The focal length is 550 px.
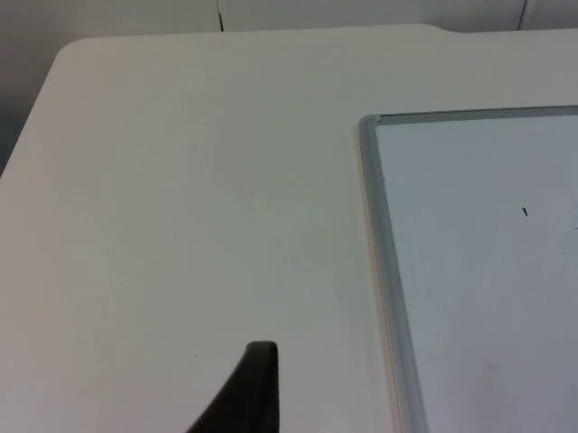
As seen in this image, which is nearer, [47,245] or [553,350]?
[553,350]

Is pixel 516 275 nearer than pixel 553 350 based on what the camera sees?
No

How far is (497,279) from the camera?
45.5 cm

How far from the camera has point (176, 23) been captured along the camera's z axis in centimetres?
72.9

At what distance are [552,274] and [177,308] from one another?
306 mm

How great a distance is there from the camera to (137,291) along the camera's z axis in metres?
0.460

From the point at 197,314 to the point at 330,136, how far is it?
247mm

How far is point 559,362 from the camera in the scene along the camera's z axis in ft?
1.331

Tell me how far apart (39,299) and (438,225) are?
345mm

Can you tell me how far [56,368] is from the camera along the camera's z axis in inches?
16.35

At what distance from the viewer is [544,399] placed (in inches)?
15.25

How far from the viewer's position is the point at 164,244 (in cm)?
49.3

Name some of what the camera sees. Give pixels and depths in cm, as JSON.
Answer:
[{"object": "bare bench", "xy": [181, 226], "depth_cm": 50.7}]

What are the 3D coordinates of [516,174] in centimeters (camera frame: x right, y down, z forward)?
(21.4, -5.0, 53.5)

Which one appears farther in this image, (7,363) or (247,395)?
(7,363)

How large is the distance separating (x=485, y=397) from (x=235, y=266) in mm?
219

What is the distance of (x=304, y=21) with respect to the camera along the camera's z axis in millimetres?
739

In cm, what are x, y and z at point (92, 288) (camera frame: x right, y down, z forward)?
(-16.6, 5.2, 46.3)
